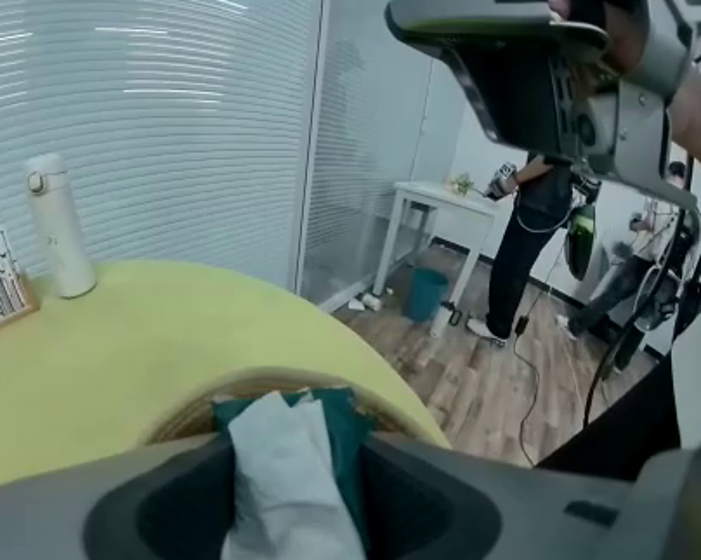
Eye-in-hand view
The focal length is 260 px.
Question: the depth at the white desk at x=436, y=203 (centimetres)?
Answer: 147.1 centimetres.

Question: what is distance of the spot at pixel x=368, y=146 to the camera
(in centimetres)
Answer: 119.8 centimetres.

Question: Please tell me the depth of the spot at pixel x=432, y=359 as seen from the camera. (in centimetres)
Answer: 145.1 centimetres.

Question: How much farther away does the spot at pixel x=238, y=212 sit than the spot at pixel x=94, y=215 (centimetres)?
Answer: 34.7 centimetres.

